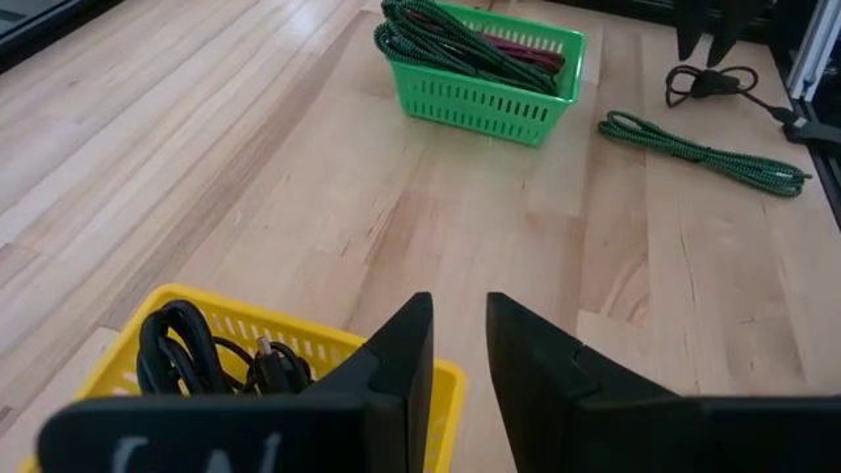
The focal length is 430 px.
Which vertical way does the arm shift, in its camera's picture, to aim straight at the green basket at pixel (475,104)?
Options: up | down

up

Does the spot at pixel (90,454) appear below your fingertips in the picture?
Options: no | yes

yes

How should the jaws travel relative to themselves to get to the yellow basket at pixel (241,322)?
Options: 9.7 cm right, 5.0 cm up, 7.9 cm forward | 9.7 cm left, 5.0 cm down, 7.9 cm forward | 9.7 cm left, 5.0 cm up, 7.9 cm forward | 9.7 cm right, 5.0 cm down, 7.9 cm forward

9.7 cm left, 5.0 cm down, 7.9 cm forward

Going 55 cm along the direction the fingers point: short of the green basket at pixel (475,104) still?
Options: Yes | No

No

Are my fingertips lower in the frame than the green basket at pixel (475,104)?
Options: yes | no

yes

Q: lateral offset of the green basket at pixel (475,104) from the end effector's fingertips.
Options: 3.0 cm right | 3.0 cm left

3.0 cm right

